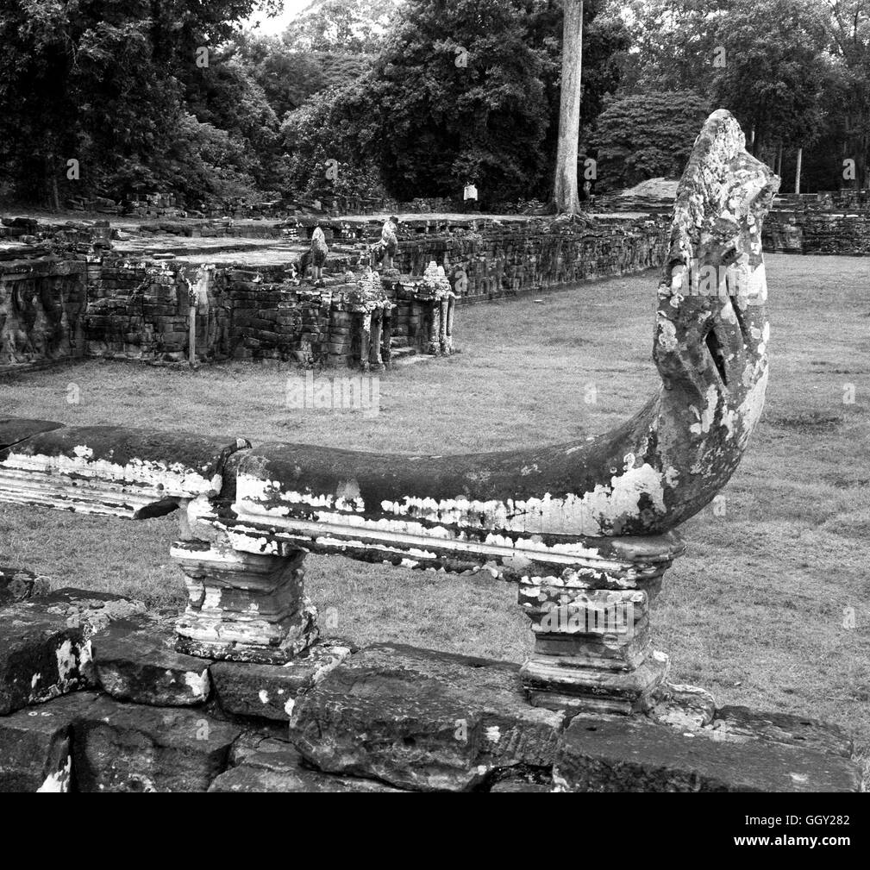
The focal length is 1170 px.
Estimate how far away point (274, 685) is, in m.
3.150
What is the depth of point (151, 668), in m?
3.252
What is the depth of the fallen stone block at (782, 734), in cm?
278.9
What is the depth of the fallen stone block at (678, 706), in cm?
291.4
